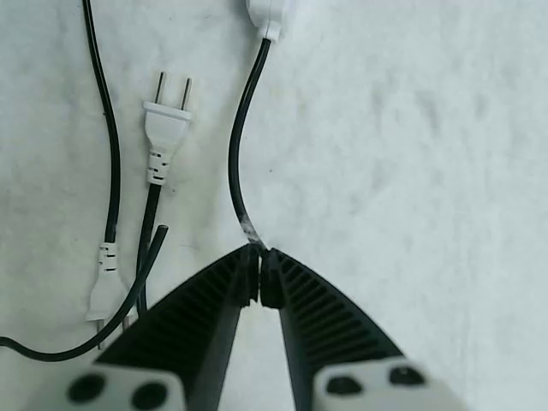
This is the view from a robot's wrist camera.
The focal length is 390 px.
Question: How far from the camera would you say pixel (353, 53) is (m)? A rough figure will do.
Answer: 0.19 meters, roughly.

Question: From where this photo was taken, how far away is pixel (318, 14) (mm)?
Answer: It's about 185 millimeters away.

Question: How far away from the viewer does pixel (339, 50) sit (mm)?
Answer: Approximately 186 millimeters.

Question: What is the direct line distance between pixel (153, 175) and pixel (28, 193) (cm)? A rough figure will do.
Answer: Close to 7 centimeters.

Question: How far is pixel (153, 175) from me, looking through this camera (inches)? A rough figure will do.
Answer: The depth is 8 inches.

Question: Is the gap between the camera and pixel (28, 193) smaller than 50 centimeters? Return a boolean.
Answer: True

